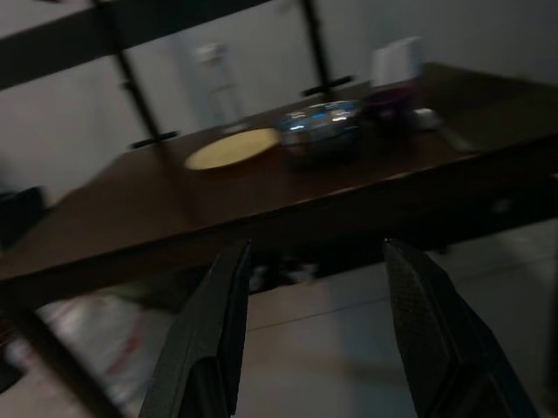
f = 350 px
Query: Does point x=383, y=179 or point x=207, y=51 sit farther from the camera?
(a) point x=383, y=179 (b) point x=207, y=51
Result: (b)
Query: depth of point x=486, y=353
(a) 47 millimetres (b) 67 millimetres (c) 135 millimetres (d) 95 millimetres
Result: (b)
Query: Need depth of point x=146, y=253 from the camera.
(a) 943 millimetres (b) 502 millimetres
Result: (b)
